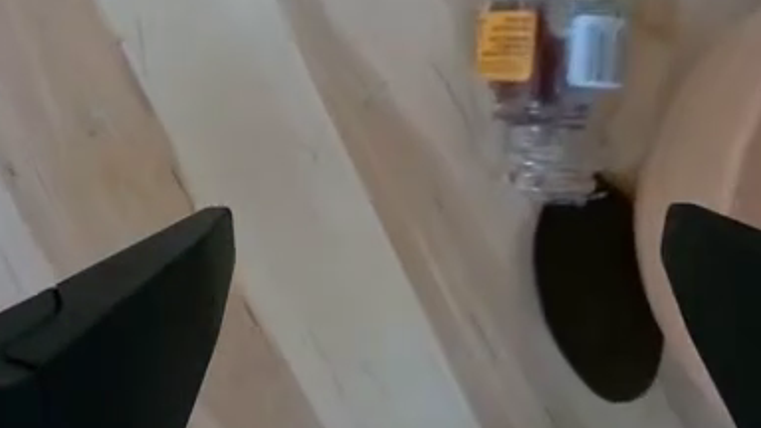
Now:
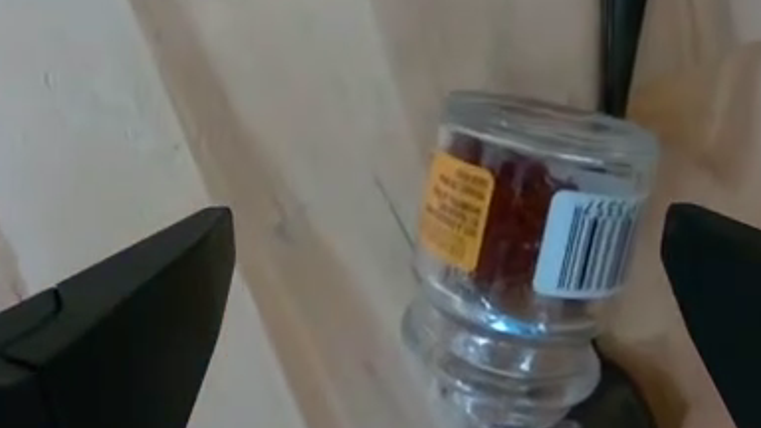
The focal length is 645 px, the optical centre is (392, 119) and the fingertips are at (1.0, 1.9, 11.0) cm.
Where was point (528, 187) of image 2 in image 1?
[556, 18]
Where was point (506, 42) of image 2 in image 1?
out of view
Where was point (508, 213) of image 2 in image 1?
[545, 37]
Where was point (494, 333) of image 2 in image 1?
[545, 121]
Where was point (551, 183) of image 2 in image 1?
[572, 13]
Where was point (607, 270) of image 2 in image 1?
[613, 68]
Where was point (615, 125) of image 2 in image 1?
out of view
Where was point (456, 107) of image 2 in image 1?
out of view
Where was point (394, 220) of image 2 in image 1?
[447, 88]
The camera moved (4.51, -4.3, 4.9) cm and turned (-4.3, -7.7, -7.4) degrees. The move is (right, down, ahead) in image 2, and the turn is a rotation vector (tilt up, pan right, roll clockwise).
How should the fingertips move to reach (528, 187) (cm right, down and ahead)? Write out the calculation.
Match in image 1: (556, 18)
Lens distortion: small
Corrected for the turn = (556, 18) rotated by (4.3, 7.7, 7.4) degrees = (671, -9)
Parallax in y = -9 - 187 = -196 px
Pixels from centre = -9 - 119 = -128 px
Depth = (focal length * move down - pixels from centre * move ahead) / parallax = (645 * (-4.3) - (-128) * 4.9) / (-196) = (-2773.5 - (-627.2)) / (-196) = -2146.3 / (-196) = 11.0 cm
Right of the camera = (x - centre x) * depth / focal length = (528 - 392) * 11.0 / 645 = 2.3 cm
Down from the camera = (y - centre y) * depth / focal length = (187 - 119) * 11.0 / 645 = 1.2 cm
Offset = (right, down, depth) - fingertips = (2.3, 1.2, 11.0) - (1.0, 1.9, 11.0) = (1.3, -0.7, 0.0) cm
Between the fingers? yes
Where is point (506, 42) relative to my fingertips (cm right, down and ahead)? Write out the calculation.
Match in image 1: out of view, so can't triangulate
Depth by eye ~ 14.0 cm
Right of the camera = (x - centre x) * depth / focal length = (506 - 392) * 14.0 / 645 = 2.5 cm
Down from the camera = (y - centre y) * depth / focal length = (42 - 119) * 14.0 / 645 = -1.7 cm
Offset = (right, down, depth) - fingertips = (2.5, -1.7, 14.0) - (1.0, 1.9, 11.0) = (1.5, -3.6, 3.0) cm
Between the fingers? no
